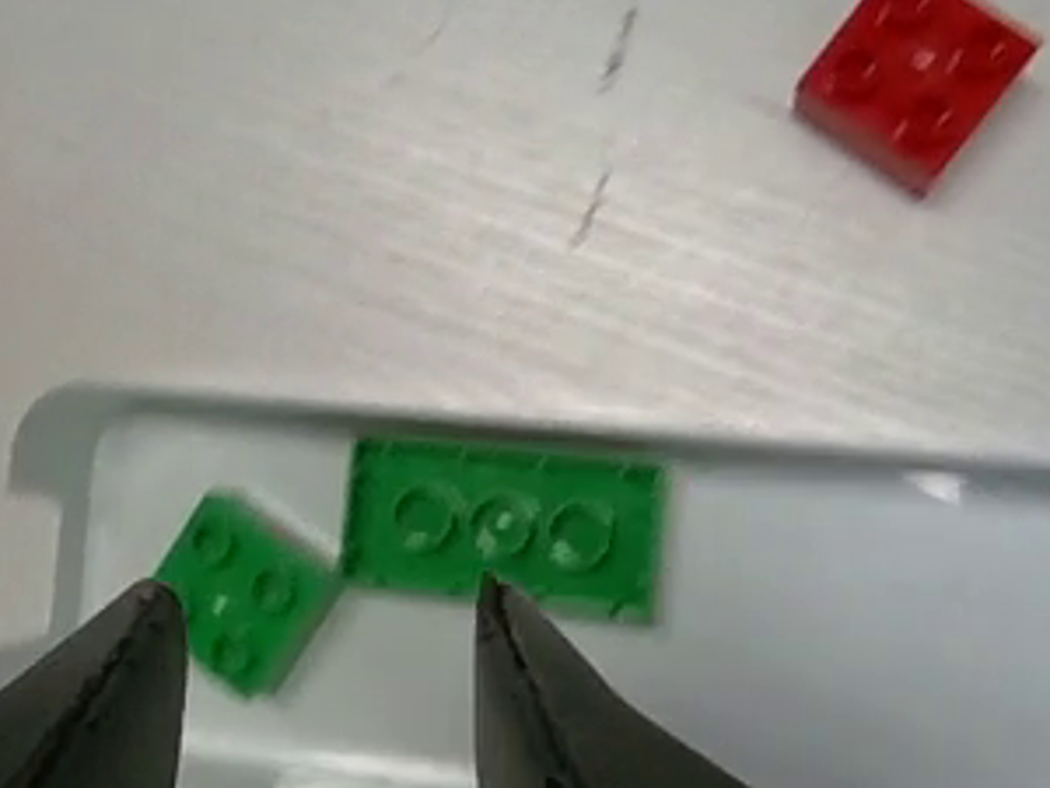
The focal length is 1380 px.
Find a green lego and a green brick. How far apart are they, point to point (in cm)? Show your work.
Green lego: pixel (250, 583), depth ≈ 27.8 cm
Green brick: pixel (568, 527), depth ≈ 27.6 cm
Difference across the image ≈ 6.5 cm
Depth difference = 27.8 − 27.6 = 0.2 cm
Straight-line distance = √(difference across the image² + depth difference²) = √(6.5² + 0.2²) = 6.5 cm
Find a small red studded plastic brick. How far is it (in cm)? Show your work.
Pixel: (911, 75)
Opposite edges: (844, 21), (978, 122)
Span in pixels = √((978 − 844)² + (122 − 21)²) = 168 px
Actual span ≈ 3.1 cm
Depth = focal length × actual span ÷ span in pixels = 1380 × 3.1 ÷ 168 = 25.5 cm
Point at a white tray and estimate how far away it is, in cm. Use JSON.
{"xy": [950, 653], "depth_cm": 26.2}
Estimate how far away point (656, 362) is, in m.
0.280
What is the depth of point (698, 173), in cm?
27.9
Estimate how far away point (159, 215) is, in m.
0.311
